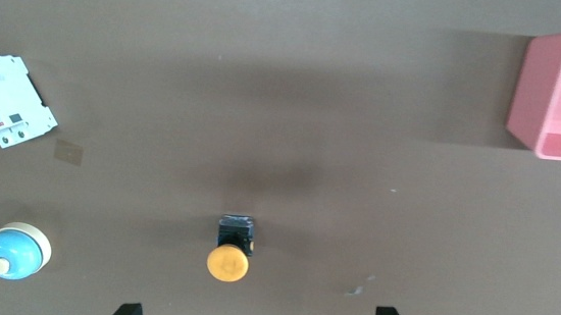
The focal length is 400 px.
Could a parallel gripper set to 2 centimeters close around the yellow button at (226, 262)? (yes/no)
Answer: no
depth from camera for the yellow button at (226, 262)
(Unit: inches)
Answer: 14.8 inches
